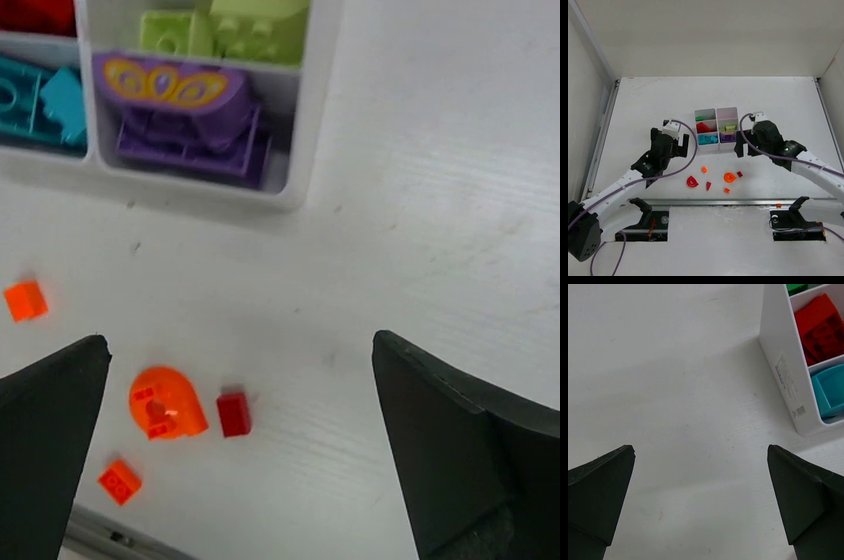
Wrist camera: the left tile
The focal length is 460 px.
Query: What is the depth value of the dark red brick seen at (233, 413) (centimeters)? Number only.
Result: 27.1
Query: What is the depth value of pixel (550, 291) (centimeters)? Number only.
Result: 25.1
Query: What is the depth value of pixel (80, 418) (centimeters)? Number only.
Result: 12.2
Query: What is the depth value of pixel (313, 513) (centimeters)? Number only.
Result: 27.7
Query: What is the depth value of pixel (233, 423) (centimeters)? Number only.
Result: 27.2
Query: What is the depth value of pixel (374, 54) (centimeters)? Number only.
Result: 25.9
